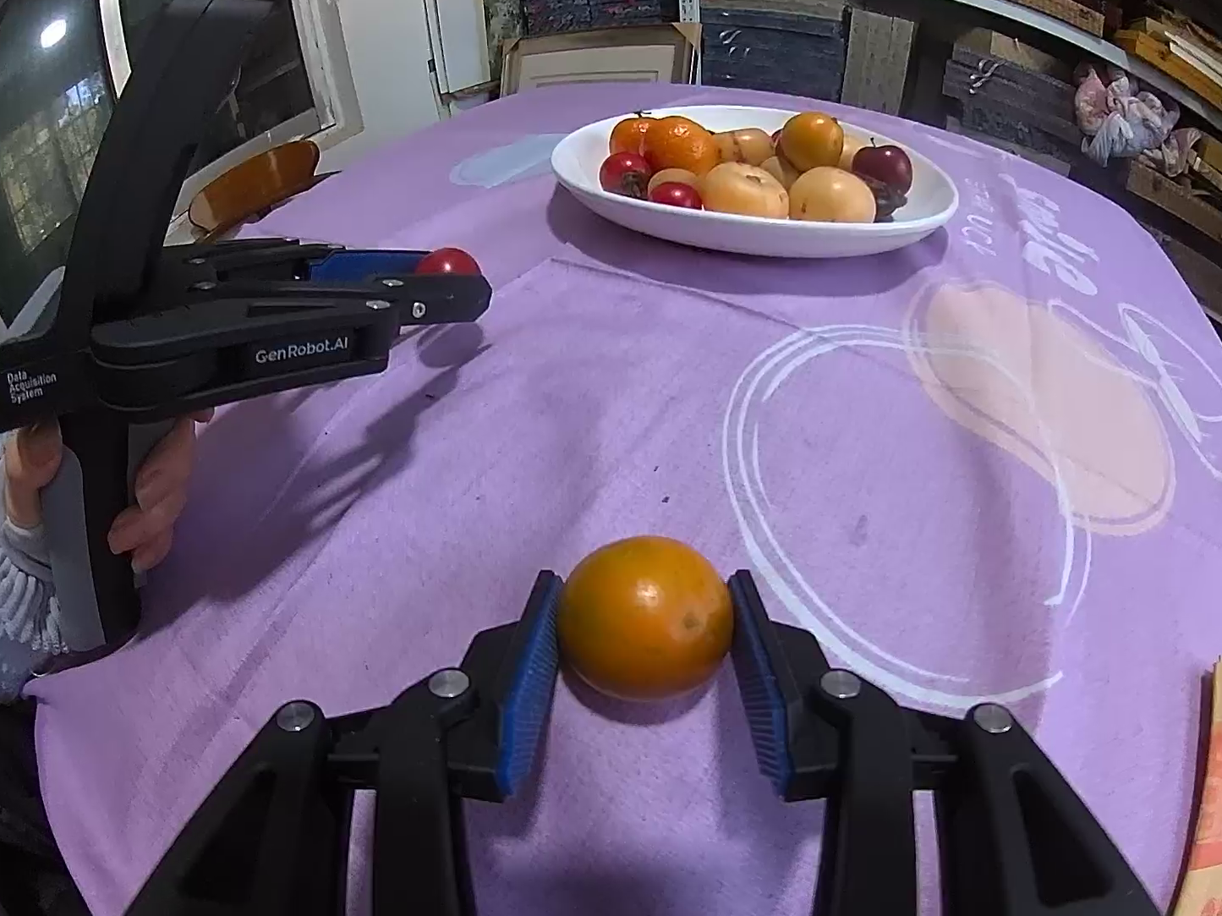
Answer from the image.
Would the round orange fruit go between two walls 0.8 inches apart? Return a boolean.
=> false
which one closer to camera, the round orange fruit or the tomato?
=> the round orange fruit
